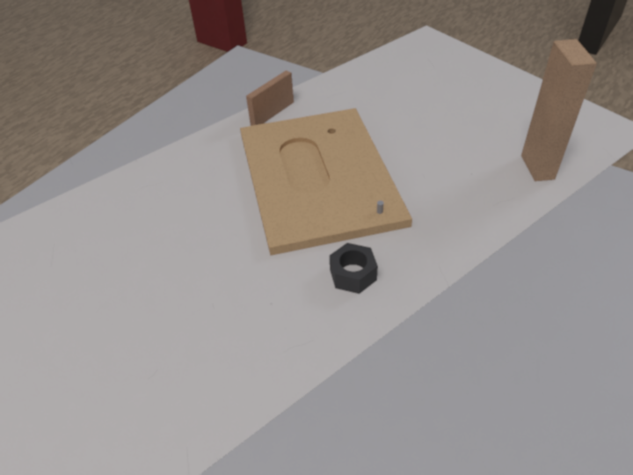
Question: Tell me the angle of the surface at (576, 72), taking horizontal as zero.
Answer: about 90°

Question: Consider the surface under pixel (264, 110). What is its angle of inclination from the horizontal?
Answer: about 90°

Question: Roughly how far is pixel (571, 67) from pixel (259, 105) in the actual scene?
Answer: about 28 centimetres

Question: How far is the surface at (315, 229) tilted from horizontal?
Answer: about 0°

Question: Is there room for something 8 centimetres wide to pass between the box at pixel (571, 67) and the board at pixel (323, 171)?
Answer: yes

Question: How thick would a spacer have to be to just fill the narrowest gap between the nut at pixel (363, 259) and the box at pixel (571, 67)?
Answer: about 17 centimetres

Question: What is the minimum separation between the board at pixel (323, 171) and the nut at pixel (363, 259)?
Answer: about 2 centimetres

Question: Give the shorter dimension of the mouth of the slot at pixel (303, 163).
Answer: about 4 centimetres

